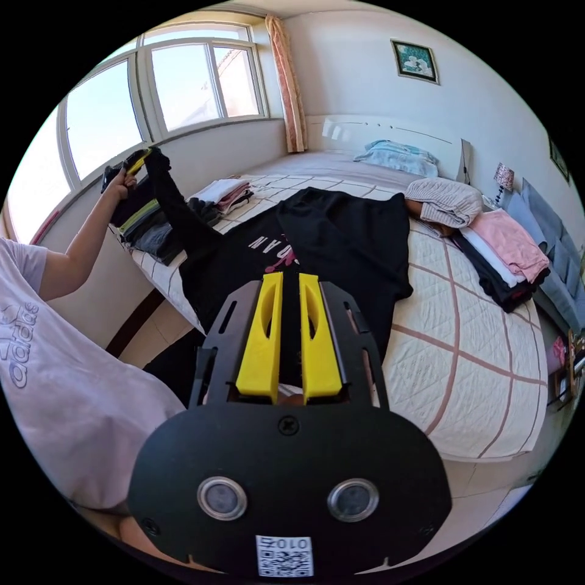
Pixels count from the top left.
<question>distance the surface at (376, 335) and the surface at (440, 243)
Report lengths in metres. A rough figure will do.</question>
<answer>Roughly 0.44 metres in a straight line.</answer>
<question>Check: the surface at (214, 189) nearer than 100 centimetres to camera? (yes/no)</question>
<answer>Yes</answer>
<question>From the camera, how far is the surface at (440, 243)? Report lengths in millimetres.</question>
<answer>Approximately 404 millimetres.</answer>
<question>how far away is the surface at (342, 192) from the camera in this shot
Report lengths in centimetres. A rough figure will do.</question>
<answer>62 centimetres, roughly.</answer>
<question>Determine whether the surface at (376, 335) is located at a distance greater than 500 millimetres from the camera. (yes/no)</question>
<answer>No</answer>
